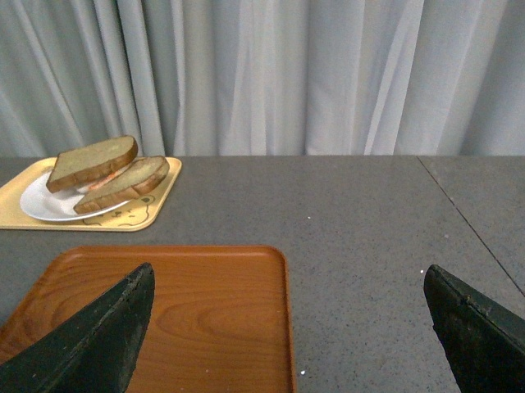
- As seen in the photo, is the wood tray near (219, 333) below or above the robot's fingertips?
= below
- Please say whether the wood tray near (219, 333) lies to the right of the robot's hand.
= no
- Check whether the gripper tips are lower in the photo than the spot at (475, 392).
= no
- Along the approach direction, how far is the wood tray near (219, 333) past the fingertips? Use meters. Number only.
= 0.151
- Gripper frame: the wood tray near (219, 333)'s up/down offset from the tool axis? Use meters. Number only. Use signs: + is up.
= -0.224
